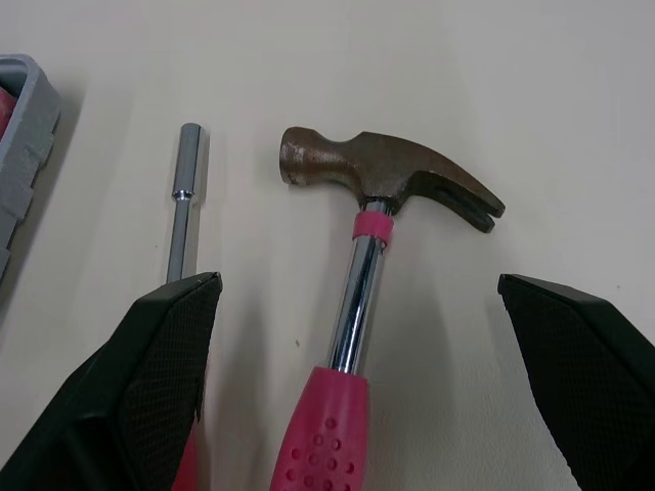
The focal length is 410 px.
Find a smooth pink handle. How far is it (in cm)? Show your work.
Position in the image: (321, 457)
Edges: (287, 428), (366, 438)
Apparent size = √((366 − 287)² + (438 − 428)²) = 80 px
True size ≈ 2.0 cm
Distance = focal length × true size ÷ apparent size = 410 × 2.0 ÷ 80 = 10.2 cm
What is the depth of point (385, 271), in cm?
13.1
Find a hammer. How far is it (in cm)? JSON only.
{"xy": [385, 169], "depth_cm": 13.1}
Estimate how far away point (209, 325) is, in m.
0.09
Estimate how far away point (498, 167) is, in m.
0.14
